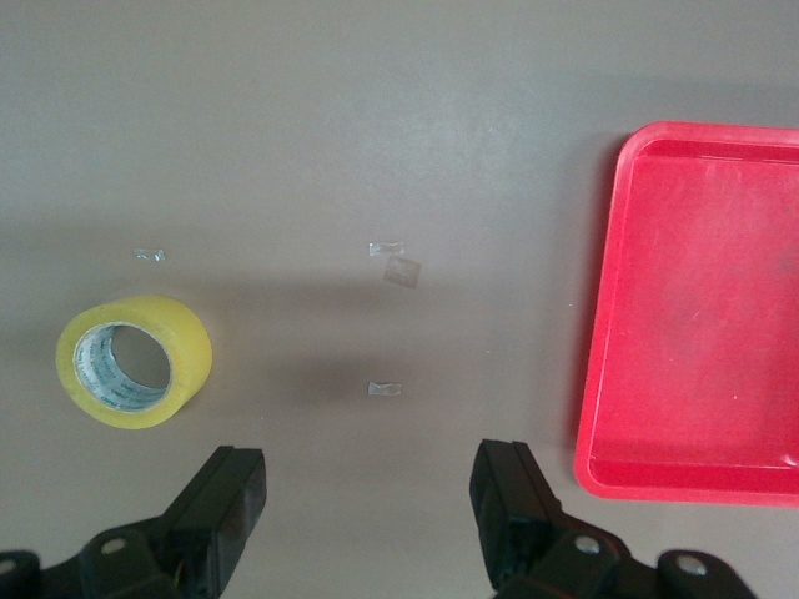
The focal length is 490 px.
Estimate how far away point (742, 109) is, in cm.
39.4
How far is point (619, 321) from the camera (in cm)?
42.6
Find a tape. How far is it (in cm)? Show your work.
Pixel: (106, 393)
Opposite edges: (117, 300), (153, 424)
Size in pixels = sqrt((153 - 117)**2 + (424 - 300)**2) = 129 px
Real size ~ 10.2 cm
Distance = focal length * real size / size in pixels = 490 * 10.2 / 129 = 38.7 cm
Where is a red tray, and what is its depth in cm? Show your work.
Pixel: (689, 418)
Opposite edges: (686, 501), (704, 123)
Size in pixels = sqrt((704 - 686)**2 + (501 - 123)**2) = 378 px
Real size ~ 32.9 cm
Distance = focal length * real size / size in pixels = 490 * 32.9 / 378 = 42.6 cm
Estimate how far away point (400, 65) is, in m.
0.38
